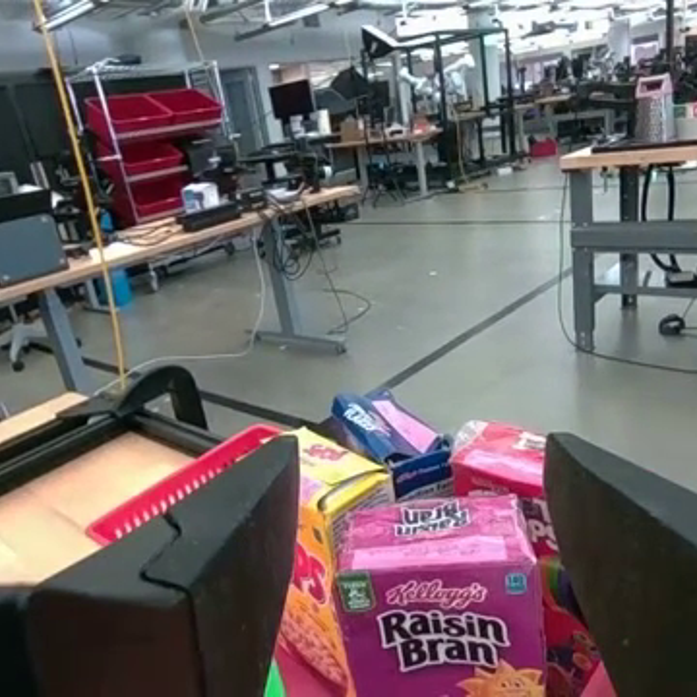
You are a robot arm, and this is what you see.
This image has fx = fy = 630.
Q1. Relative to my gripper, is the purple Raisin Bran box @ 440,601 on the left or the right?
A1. right

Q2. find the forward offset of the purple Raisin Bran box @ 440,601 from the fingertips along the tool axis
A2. 0.082 m

